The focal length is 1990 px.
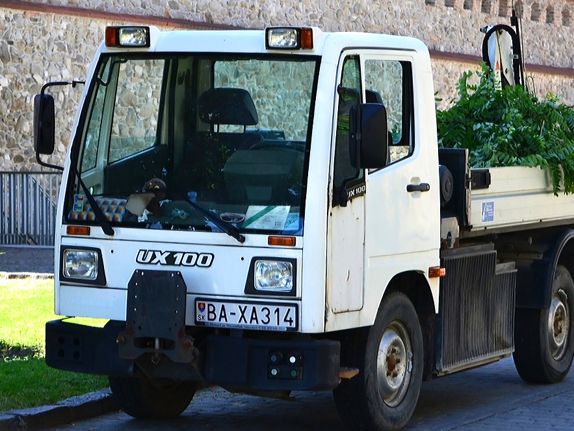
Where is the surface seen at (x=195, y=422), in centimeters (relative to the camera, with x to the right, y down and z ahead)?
(-59, 133, 1278)

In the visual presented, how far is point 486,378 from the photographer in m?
16.0

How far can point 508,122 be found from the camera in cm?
1541

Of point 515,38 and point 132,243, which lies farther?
point 515,38

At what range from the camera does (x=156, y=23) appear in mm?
42607

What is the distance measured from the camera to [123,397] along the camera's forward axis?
12.5 meters

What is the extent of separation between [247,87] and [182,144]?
0.50m

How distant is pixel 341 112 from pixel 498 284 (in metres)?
3.27

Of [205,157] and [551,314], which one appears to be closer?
[205,157]

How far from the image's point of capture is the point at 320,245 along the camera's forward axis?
1053cm

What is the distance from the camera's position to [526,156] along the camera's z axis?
49.4 ft

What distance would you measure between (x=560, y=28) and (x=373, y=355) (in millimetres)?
58176

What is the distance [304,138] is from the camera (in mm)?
10891

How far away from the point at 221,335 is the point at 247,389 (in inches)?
12.8

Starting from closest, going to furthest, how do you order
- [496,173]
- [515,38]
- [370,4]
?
[496,173], [515,38], [370,4]

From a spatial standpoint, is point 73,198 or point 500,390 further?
point 500,390

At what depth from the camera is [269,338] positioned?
1091cm

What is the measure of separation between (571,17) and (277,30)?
59.6 meters

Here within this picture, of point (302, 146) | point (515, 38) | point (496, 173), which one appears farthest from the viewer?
point (515, 38)

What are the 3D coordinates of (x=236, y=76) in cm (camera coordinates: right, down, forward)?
(-29, -80, 1147)

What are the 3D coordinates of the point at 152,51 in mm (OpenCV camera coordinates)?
(-788, -961, 11649)

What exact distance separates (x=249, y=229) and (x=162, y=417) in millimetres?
2490

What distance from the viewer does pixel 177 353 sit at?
10571 millimetres
